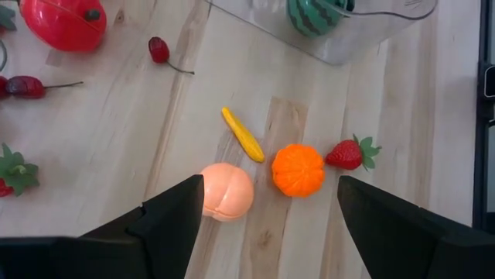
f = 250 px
- the shiny red tomato at column 66, row 22 offset above or below gripper aim (wrist camera) (inches; count up as positive): 3.1
- the strawberry at column 351, row 153 ahead of fingertips along the gripper's pointing direction (inches): 5.5
- the shiny red tomato at column 66, row 22 left-right relation to gripper: left
- lateral gap from the fingertips to the strawberry at column 351, row 153 (inches; use signs: + is right): 3.7
- end effector approach offset of the shiny red tomato at column 66, row 22 (inches): 4.9
